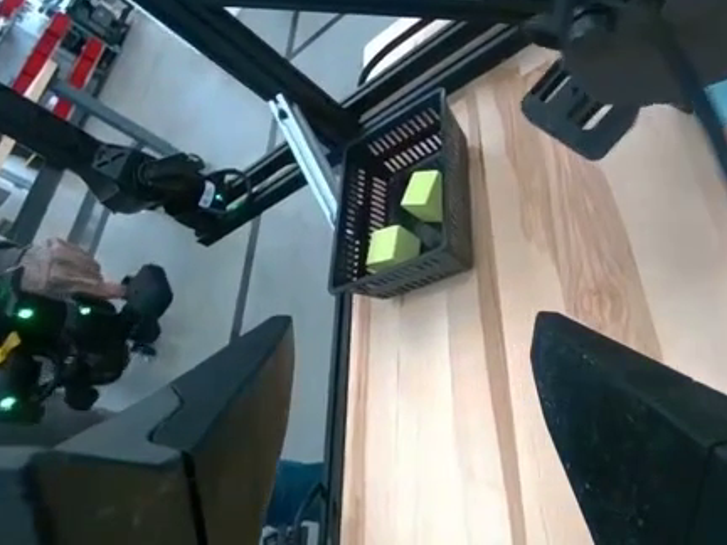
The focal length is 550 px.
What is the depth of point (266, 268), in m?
2.278
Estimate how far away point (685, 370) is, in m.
0.272
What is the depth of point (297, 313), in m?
1.974
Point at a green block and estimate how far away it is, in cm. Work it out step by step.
Location: (421, 199)
Endpoints: (422, 172), (422, 219)
Span in the image = 219 - 172 = 47 px
Actual span ~ 3.8 cm
Depth = focal length * actual span / span in the image = 550 * 3.8 / 47 = 44.5 cm
